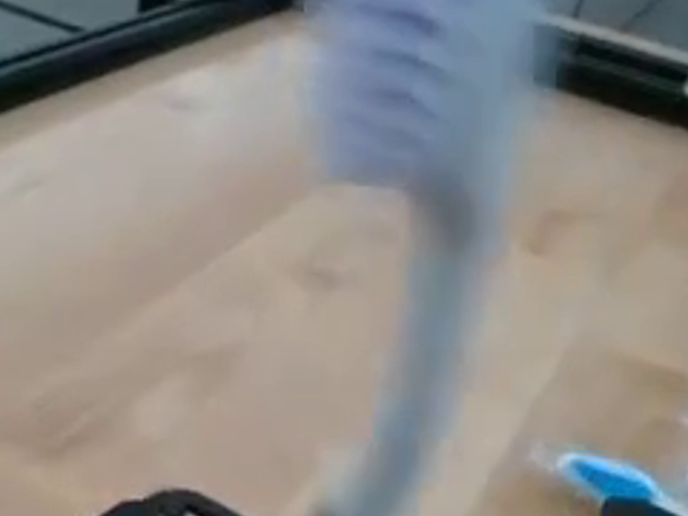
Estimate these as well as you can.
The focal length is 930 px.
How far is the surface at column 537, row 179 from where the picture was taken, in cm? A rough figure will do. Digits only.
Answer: 50
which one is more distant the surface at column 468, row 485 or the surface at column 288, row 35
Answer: surface at column 288, row 35
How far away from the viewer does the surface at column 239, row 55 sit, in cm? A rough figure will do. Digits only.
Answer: 59
